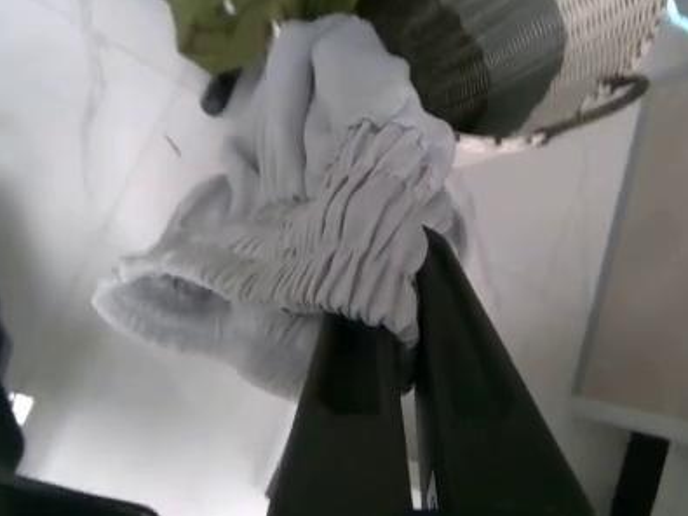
Depth to the spot at (0, 115), please.

about 30.9 inches

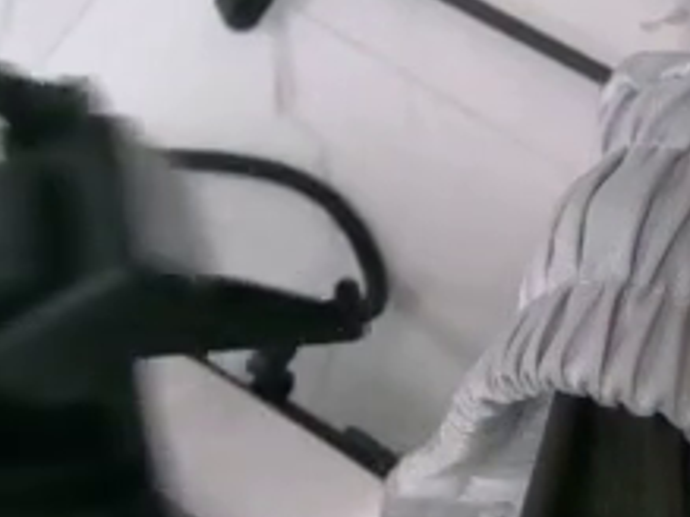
Depth to the spot at (247, 118), please.

about 42.9 inches

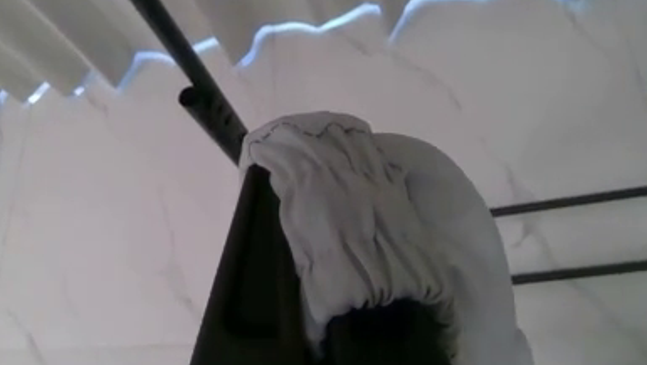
Depth to the spot at (536, 160), please.

about 48.2 inches

